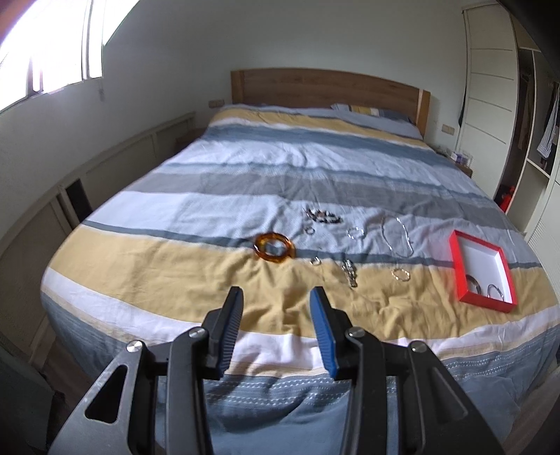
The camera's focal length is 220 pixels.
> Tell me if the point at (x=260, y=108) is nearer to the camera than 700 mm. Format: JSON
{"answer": false}
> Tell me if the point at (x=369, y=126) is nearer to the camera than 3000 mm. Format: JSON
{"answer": true}
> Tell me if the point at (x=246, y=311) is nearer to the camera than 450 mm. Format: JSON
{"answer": true}
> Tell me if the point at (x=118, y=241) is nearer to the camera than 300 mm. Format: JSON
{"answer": false}
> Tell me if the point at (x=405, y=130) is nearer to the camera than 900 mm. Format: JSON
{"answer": false}
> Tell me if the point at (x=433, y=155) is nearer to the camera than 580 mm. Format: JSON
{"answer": false}
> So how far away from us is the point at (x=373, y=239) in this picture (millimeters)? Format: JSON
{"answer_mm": 455}
